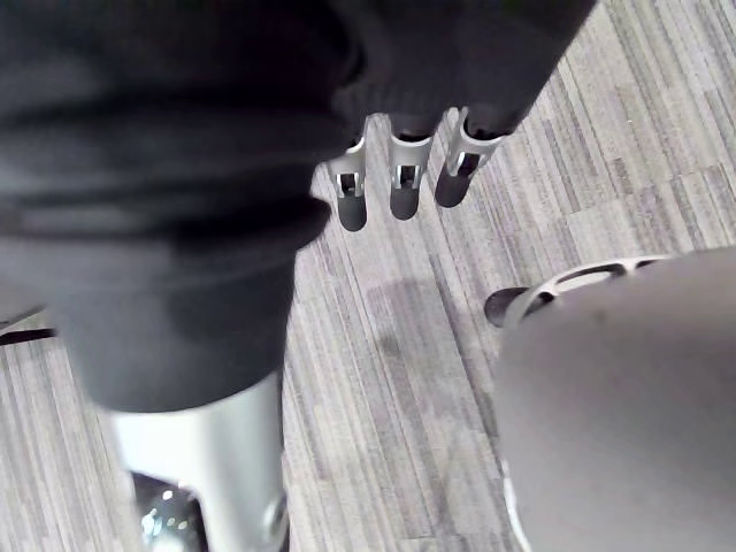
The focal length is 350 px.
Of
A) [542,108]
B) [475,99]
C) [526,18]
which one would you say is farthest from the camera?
[542,108]

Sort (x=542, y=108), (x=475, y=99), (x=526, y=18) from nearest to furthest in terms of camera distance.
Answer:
(x=526, y=18) → (x=475, y=99) → (x=542, y=108)

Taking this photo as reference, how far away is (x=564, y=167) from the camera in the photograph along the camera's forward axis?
56.6 cm

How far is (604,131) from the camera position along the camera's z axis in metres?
0.55

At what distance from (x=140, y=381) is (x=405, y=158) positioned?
0.13 meters

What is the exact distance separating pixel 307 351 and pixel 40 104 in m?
0.67

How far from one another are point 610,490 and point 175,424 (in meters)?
0.14

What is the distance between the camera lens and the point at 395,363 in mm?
646

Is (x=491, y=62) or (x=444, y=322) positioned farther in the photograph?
(x=444, y=322)

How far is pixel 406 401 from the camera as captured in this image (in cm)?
64.1

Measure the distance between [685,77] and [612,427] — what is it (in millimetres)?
692

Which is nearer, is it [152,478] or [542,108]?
[152,478]

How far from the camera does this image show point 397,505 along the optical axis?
0.65 metres

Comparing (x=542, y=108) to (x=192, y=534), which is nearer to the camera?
(x=192, y=534)

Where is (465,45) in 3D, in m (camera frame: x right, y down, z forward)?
(0.021, -0.048, 0.068)

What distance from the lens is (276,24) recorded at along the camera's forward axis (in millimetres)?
46

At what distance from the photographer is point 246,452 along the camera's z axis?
74 millimetres

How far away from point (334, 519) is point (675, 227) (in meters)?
0.77

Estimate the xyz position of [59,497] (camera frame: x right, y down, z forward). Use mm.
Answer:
(-740, 513, 842)

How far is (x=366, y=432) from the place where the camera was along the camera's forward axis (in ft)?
2.17

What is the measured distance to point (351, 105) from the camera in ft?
0.24

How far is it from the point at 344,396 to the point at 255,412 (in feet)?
2.05

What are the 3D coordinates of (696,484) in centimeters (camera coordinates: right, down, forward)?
(11.2, 6.5, 11.3)
